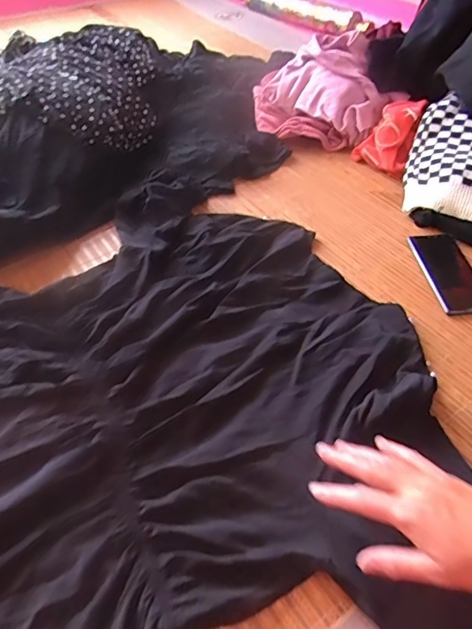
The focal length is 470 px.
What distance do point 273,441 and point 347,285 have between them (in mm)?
280

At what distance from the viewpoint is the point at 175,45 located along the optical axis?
1.402 m

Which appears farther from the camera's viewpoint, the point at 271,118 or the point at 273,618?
the point at 271,118

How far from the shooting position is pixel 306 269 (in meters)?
0.673

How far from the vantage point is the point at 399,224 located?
0.760 metres

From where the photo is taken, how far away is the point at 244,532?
0.434 meters

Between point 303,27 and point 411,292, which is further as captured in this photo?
point 303,27

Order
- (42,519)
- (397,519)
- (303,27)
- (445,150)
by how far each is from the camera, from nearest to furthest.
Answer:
(397,519)
(42,519)
(445,150)
(303,27)

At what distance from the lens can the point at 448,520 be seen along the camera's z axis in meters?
0.354

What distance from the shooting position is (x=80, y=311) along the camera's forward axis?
596 millimetres

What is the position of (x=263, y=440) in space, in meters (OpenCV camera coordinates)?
(0.029, 0.130, 0.484)

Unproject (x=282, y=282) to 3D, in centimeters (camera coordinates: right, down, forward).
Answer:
(6.5, -4.5, 65.2)

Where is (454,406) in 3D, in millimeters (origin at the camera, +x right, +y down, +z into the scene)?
(248, 104, 532)

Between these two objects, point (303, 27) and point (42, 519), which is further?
point (303, 27)

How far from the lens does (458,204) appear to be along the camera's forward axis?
732 mm

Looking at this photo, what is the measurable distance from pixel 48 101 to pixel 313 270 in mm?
507

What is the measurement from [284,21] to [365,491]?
1.447 meters

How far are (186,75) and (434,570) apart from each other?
0.942 meters

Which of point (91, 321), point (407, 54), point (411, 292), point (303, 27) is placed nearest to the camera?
point (91, 321)

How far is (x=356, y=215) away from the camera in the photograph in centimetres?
78.9

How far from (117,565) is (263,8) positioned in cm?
160.9

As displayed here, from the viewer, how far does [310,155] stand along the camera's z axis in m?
0.920

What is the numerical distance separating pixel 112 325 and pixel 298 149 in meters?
0.555
